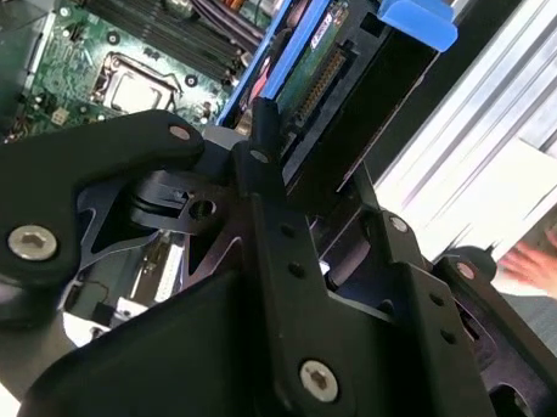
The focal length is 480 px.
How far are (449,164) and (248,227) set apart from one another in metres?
0.434

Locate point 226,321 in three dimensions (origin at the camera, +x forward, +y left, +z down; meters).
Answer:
(0.077, 0.008, 0.018)

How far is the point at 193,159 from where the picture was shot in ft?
0.351

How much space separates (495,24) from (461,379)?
0.220m

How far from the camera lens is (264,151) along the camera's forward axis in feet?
0.396

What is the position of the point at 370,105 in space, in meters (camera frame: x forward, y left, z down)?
(0.123, -0.024, -0.027)

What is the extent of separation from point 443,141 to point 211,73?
23.3 centimetres

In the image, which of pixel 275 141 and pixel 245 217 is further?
pixel 275 141

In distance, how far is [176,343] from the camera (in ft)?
0.227

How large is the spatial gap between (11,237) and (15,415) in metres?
0.023

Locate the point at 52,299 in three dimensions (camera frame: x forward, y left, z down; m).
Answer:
(0.067, 0.032, 0.013)

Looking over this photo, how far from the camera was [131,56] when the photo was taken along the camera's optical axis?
405mm

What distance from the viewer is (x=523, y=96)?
1.461 feet

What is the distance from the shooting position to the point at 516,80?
0.437 m

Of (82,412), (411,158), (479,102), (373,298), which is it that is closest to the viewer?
(82,412)

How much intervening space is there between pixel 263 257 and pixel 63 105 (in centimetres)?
41.1

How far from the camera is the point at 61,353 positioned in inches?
2.68

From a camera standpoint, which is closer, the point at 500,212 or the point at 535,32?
the point at 535,32

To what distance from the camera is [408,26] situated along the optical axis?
0.110 meters

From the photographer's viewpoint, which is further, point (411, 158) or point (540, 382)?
point (411, 158)

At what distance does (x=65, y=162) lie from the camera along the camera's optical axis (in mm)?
84

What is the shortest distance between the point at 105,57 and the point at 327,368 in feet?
1.309

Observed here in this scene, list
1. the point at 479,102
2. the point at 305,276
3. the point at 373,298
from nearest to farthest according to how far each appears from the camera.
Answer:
the point at 305,276 → the point at 373,298 → the point at 479,102
